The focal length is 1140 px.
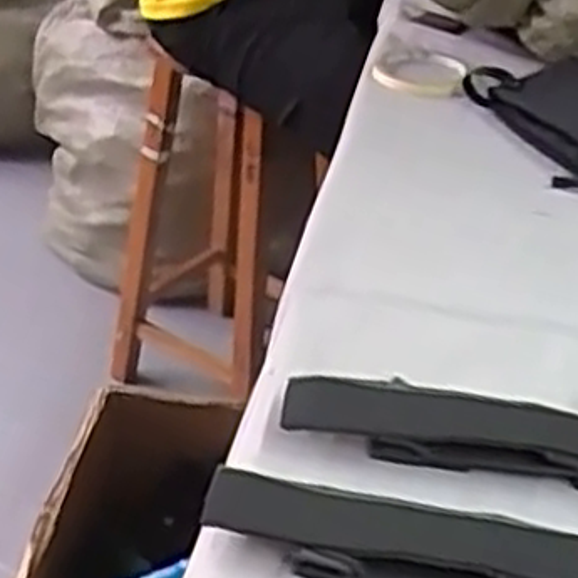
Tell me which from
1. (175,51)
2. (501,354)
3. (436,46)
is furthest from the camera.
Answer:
(175,51)

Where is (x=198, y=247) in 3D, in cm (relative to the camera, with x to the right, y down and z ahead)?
(-15.5, -7.2, 192.4)

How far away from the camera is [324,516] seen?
53.5cm

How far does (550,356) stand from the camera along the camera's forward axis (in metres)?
0.698

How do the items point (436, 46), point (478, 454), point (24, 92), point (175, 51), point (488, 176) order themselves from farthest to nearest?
1. point (24, 92)
2. point (175, 51)
3. point (436, 46)
4. point (488, 176)
5. point (478, 454)

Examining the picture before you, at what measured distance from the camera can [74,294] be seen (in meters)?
2.024

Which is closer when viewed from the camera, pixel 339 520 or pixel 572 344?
pixel 339 520

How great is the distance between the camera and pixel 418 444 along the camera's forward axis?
58.6 centimetres

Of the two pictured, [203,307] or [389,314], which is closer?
[389,314]

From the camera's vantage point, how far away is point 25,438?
1.689m

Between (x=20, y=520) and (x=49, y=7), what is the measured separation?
1.153 m

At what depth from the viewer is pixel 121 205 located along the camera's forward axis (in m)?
1.895

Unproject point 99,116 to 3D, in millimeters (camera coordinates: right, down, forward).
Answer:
(-325, -296, 1911)

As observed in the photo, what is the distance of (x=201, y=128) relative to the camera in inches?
72.32

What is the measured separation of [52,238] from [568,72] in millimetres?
1292

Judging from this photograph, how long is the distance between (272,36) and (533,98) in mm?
381

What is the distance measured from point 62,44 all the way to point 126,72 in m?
0.239

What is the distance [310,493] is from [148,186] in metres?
1.299

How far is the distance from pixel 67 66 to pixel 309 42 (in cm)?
91.8

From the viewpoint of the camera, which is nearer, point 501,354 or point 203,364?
point 501,354

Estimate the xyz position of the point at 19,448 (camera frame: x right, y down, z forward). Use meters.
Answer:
(-0.396, 0.232, 1.667)

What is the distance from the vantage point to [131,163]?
186.2 centimetres

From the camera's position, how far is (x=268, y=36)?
1246mm
